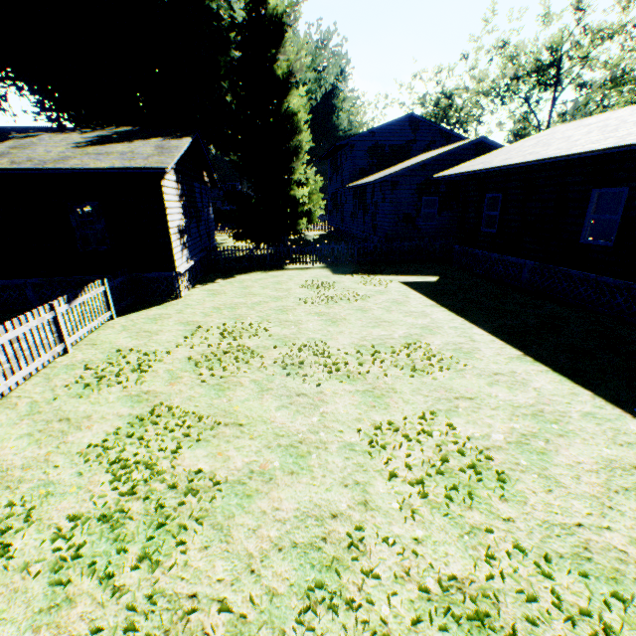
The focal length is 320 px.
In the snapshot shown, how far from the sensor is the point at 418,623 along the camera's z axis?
266 cm

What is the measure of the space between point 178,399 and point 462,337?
6.80 metres

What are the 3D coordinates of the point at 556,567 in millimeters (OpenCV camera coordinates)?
(2276, 2390, 3041)

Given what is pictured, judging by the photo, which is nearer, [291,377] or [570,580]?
[570,580]

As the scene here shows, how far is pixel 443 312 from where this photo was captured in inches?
397

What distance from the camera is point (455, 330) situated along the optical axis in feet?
28.4

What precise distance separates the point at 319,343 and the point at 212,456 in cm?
410

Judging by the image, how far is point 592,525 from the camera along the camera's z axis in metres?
3.43

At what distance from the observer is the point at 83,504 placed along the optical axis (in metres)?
3.81

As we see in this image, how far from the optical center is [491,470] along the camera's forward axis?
415 cm

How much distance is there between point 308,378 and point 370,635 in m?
4.16

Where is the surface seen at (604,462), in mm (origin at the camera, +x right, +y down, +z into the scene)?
(3818, 1925, 4234)

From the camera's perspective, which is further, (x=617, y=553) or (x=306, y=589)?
(x=617, y=553)

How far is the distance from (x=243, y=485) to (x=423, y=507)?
2186 millimetres

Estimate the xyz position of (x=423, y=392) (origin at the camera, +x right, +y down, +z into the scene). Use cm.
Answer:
(196, 137, 590)

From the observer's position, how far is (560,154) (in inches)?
364

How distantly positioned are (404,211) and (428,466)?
699 inches

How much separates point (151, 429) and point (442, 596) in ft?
14.5

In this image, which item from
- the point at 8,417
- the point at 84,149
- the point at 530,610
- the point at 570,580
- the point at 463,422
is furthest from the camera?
the point at 84,149

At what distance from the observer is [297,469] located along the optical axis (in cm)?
424

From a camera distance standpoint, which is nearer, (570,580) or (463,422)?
(570,580)

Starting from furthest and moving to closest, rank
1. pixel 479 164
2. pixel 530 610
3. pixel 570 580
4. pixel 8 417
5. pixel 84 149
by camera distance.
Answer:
pixel 479 164, pixel 84 149, pixel 8 417, pixel 570 580, pixel 530 610

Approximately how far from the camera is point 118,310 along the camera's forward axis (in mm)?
10617
